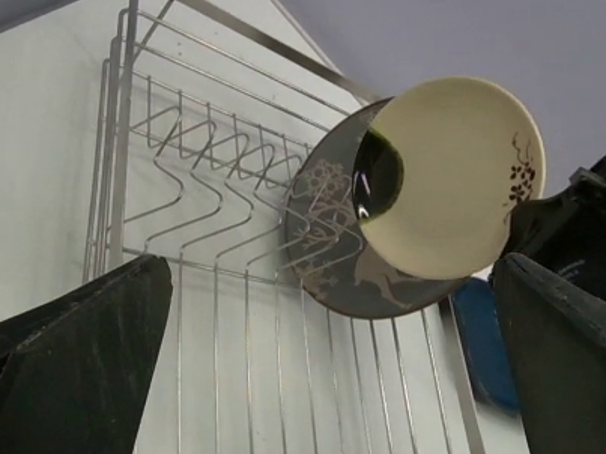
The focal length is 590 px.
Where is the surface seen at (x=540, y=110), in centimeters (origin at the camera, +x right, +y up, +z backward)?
(30.6, 15.0, -72.7)

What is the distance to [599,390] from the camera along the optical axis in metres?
0.090

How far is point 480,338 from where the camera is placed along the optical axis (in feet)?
2.290

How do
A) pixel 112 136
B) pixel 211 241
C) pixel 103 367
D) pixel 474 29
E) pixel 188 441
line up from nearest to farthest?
pixel 103 367, pixel 188 441, pixel 112 136, pixel 211 241, pixel 474 29

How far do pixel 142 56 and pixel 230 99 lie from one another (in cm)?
9.9

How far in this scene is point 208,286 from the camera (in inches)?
18.91

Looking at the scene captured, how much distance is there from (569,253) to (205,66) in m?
0.433

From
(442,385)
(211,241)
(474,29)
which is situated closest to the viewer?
(211,241)

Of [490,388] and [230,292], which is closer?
[230,292]

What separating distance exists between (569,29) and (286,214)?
40.4cm

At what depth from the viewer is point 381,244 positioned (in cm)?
44.6

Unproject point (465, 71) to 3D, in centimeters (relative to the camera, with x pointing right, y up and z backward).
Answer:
(21.0, 20.1, -73.8)

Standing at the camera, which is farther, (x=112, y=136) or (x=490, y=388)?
(x=490, y=388)

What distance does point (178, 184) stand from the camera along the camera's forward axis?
513 mm

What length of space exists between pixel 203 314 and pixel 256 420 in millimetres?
89

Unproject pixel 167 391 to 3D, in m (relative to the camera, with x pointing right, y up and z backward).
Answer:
(-0.092, -0.113, -0.418)

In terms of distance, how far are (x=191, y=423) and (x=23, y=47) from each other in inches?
12.36

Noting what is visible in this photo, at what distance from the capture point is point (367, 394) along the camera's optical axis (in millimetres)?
549

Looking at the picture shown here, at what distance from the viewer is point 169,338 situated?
1.434 ft

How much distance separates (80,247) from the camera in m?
0.427

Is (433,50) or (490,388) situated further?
(433,50)

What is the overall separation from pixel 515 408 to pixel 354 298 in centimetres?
31.3

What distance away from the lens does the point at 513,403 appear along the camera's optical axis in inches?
26.88
